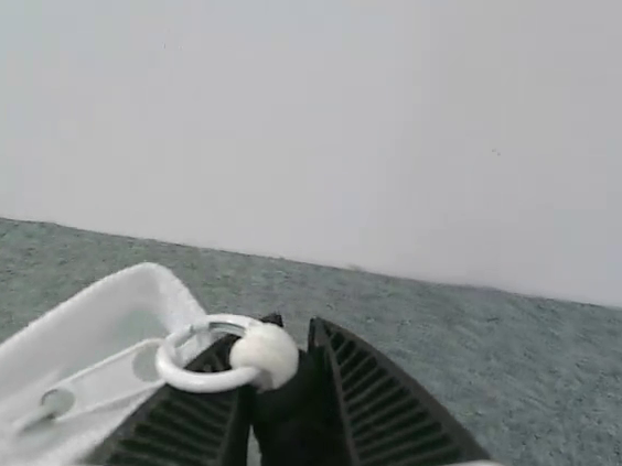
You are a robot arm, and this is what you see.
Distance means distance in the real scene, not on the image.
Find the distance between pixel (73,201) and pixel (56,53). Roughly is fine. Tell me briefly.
Just about 14 centimetres.

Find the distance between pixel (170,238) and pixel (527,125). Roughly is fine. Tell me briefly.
Just about 31 centimetres.

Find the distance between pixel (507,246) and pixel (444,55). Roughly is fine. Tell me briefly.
Just about 17 centimetres.

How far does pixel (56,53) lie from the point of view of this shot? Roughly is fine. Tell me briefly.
Its depth is about 37 centimetres.

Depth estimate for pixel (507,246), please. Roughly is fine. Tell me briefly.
41 centimetres.

